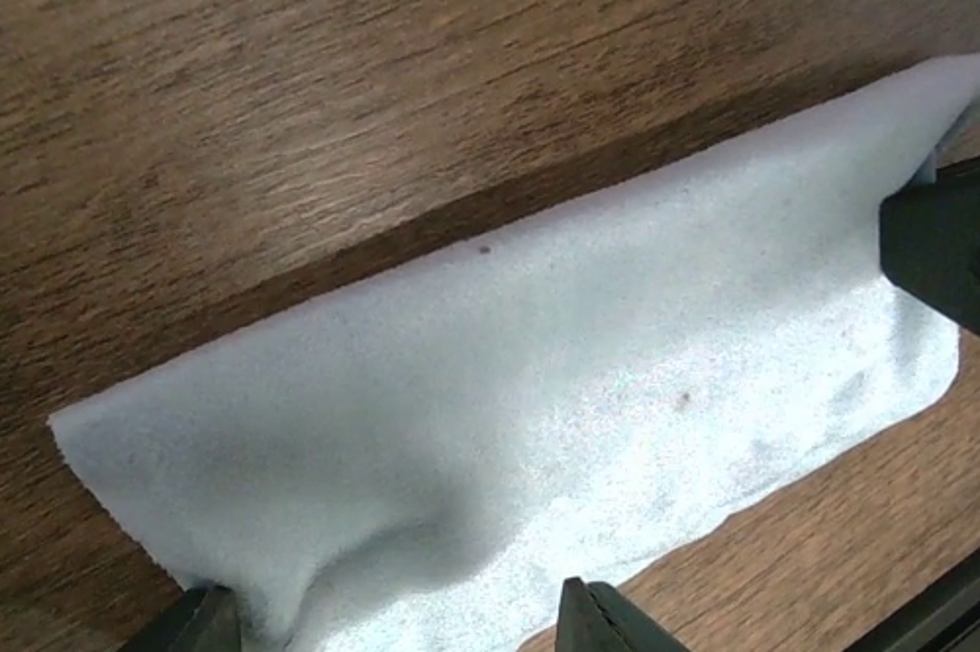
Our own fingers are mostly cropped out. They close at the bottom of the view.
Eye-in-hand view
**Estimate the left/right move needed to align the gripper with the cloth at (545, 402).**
right 2.0 centimeters

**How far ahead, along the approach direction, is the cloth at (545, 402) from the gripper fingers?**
2.0 centimeters

